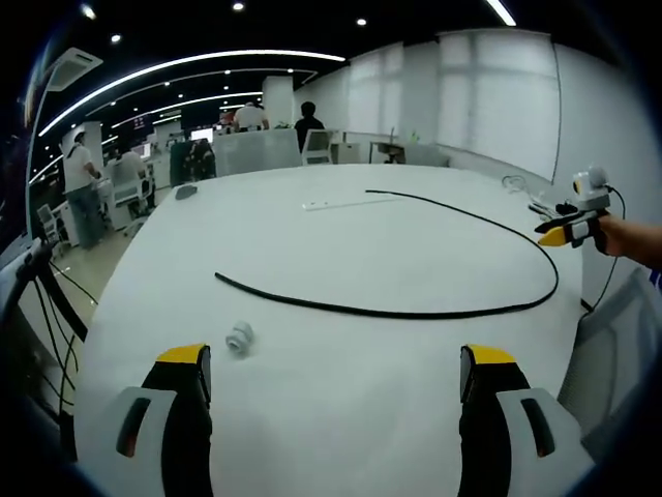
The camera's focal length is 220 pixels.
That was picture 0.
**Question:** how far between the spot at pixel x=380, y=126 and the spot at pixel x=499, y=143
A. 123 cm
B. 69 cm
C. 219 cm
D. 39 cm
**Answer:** C.

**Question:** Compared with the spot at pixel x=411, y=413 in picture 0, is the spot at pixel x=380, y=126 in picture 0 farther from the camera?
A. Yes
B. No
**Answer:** A.

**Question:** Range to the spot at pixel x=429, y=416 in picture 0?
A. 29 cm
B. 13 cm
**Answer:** B.

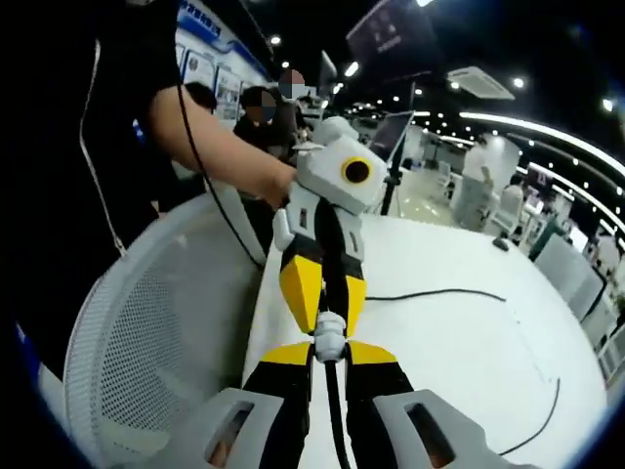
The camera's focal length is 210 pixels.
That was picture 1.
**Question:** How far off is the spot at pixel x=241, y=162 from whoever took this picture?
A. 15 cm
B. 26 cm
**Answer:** B.

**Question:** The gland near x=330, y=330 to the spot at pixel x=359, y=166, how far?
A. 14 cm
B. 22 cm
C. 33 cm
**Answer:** A.

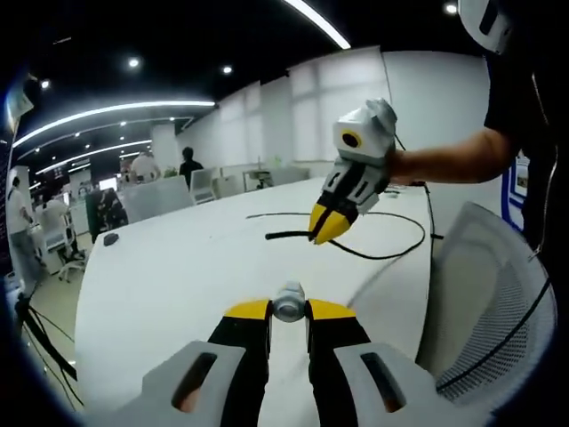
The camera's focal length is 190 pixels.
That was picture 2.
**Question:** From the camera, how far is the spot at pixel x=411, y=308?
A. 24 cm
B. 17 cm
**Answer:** A.

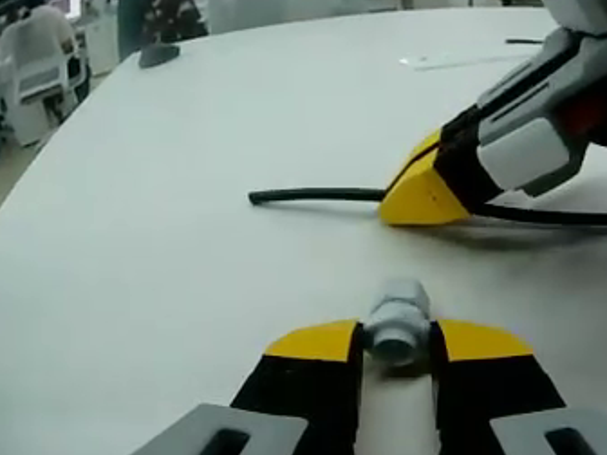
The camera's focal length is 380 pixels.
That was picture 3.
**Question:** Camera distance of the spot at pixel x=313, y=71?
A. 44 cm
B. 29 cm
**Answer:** A.

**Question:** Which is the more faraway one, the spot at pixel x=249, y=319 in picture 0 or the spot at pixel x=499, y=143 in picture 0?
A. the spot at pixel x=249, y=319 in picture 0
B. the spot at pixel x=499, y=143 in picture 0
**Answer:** B.

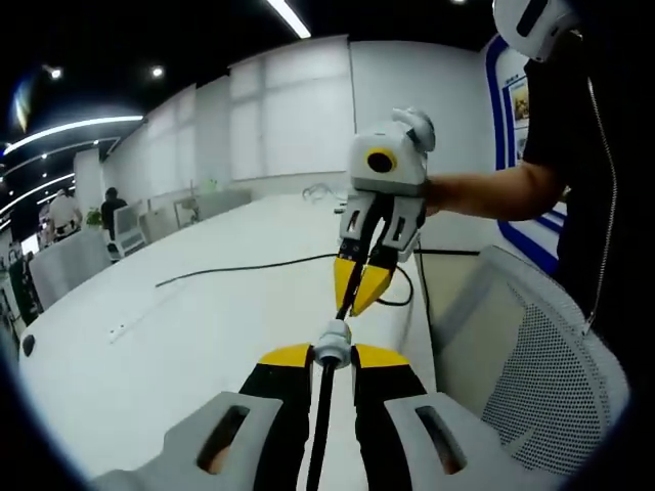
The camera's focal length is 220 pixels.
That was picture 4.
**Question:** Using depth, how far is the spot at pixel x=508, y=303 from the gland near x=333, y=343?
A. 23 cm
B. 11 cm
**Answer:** A.

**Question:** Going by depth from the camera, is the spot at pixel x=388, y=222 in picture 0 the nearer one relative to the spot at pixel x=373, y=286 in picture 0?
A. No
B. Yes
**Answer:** A.

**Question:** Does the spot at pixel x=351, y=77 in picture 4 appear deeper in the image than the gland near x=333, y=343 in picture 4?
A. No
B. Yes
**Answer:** B.

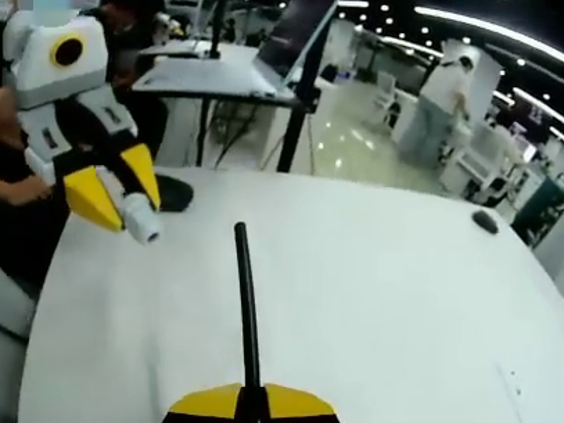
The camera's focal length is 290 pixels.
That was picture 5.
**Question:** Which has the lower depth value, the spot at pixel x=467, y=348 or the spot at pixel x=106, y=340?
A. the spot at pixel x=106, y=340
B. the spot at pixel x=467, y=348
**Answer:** A.

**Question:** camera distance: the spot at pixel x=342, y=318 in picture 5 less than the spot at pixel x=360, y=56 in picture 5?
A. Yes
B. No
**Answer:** A.

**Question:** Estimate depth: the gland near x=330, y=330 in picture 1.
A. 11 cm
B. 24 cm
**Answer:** A.

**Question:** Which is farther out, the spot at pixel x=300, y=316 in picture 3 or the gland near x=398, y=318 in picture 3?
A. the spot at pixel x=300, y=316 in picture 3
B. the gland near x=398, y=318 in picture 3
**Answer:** A.

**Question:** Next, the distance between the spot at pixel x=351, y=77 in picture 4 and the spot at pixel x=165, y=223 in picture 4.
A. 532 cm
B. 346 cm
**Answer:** B.

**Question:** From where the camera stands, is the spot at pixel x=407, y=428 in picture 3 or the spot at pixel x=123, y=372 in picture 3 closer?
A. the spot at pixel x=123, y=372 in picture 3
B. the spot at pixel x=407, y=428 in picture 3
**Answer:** B.

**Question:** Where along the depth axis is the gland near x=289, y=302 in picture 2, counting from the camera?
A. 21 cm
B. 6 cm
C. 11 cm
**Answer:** C.

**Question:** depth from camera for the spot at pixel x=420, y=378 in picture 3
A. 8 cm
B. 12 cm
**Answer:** B.

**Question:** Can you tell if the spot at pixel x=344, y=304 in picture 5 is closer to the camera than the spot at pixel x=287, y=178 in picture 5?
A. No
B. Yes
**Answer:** B.

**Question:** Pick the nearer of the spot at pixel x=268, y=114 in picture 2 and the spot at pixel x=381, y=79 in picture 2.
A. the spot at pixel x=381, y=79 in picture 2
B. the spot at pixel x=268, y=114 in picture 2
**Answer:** A.

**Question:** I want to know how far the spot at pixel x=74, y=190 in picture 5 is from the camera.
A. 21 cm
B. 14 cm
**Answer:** B.

